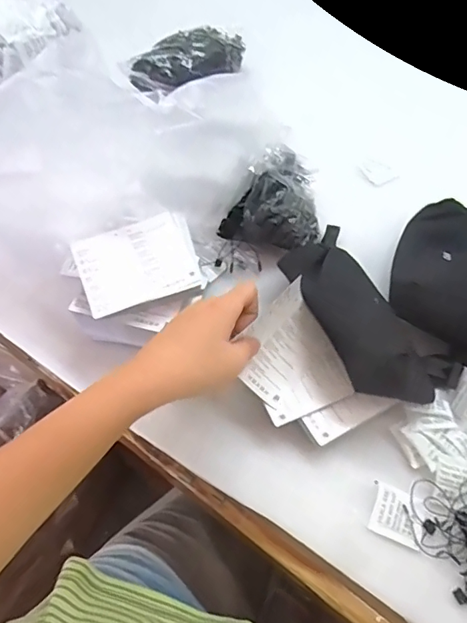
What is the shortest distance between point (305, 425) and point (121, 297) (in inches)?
7.76

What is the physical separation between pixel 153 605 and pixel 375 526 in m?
0.190

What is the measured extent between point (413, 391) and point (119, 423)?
9.37 inches

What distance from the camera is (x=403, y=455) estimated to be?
16.60 inches

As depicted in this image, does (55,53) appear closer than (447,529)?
No

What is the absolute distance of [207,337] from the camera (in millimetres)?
357

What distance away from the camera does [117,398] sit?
328 millimetres

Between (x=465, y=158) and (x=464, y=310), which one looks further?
(x=465, y=158)

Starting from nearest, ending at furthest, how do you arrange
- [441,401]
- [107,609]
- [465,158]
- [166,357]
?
[166,357]
[107,609]
[441,401]
[465,158]

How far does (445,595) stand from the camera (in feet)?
1.216

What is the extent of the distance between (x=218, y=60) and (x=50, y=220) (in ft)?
1.087

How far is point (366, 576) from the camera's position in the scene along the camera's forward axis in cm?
37.9

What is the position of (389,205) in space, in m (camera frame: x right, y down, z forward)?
(0.186, -0.127, 0.584)

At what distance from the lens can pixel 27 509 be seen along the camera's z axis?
32.4cm

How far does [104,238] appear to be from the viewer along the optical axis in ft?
1.547

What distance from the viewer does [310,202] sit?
54.0cm

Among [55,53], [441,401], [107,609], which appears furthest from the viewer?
[55,53]

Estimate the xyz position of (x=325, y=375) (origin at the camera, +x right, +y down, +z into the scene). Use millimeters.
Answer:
(82, 57, 438)

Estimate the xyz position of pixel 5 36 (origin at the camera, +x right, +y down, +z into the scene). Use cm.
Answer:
(-28.5, -34.4, 61.4)

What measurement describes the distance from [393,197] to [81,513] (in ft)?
2.575

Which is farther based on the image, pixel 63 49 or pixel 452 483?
pixel 63 49

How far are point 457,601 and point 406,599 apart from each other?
3.7 cm

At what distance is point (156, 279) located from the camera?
17.54 inches
